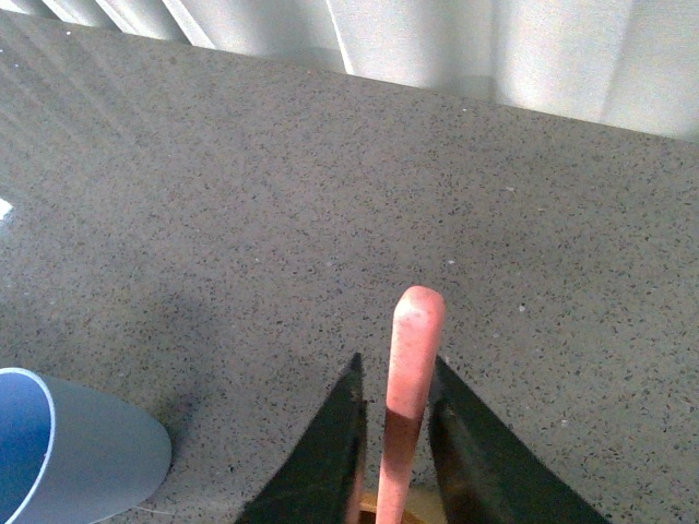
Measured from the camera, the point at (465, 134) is 333 mm away.
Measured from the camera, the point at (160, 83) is 470 mm away.
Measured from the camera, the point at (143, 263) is 363 mm away.
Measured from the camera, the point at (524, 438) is 235 mm away.
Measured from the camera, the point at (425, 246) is 301 mm away.
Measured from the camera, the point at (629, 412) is 228 mm away.
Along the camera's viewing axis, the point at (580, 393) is 237 mm out.
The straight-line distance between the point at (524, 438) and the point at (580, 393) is 40 mm.
